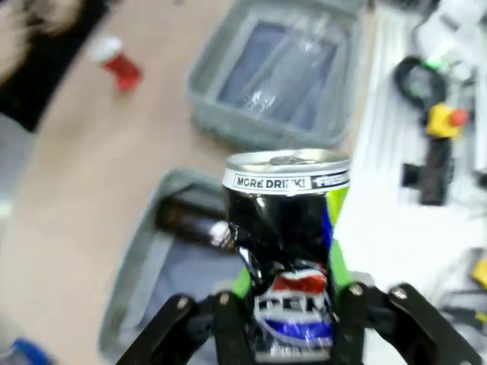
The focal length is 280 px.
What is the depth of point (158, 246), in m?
0.393
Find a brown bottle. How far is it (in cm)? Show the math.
Position in the image: (196, 223)
Edge pixels: (191, 241), (201, 207)
Size in the image = √((201 - 191)² + (241 - 207)²) = 35 px
True size ≈ 4.8 cm
Distance from the camera = focal length × true size / size in the image = 280 × 4.8 / 35 = 38.4 cm
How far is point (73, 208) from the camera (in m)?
0.424
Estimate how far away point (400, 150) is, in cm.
55.9
